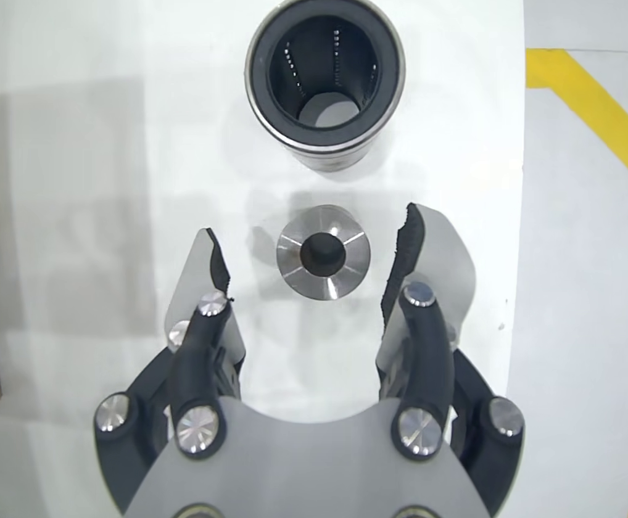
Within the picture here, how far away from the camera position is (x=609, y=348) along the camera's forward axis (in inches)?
29.17

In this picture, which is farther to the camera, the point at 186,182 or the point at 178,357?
the point at 186,182

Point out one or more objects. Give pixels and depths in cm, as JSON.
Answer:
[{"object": "bigger sleeve", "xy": [324, 92], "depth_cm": 14.9}, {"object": "bench", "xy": [92, 98], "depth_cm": 16.3}, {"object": "small metal cone", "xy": [322, 254], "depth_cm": 12.0}]

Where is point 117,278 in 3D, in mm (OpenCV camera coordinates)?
(-124, 12, 185)

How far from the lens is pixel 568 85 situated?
63.7 cm

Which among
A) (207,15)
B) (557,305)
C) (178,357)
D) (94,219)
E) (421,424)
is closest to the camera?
(421,424)

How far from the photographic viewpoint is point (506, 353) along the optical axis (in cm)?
16.9

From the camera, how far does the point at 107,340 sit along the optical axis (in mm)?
195

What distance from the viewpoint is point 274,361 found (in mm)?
185

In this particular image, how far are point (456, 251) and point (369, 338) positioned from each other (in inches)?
3.93

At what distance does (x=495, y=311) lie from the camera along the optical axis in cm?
16.4

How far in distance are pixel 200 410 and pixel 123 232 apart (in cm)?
15.4

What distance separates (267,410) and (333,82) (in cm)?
19.4

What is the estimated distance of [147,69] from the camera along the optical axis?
0.512ft

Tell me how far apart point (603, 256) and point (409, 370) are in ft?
3.17

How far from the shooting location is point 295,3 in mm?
82

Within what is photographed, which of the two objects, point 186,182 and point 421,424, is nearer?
point 421,424

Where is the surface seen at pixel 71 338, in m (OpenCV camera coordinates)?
(-0.163, 0.054, 0.198)
